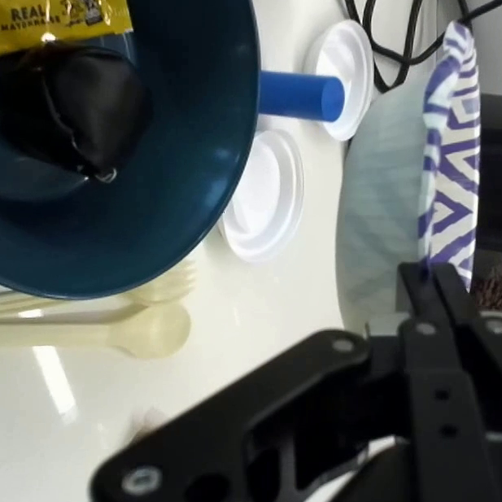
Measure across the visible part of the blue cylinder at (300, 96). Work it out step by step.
Physical size ≈ 2.7 cm
Edges: (299, 118), (303, 74)
Size in the image = √((303 − 299)² + (118 − 74)²) = 44 px
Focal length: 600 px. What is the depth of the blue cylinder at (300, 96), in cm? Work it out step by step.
Depth = focal length × physical size / size in the image = 600 × 2.7 / 44 = 36.8 cm
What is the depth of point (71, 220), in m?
0.276
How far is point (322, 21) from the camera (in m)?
0.454
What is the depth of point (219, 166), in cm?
30.3
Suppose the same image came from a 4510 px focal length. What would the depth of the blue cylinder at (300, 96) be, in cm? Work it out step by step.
Depth = focal length × physical size / size in the image = 4510 × 2.7 / 44 = 276.8 cm
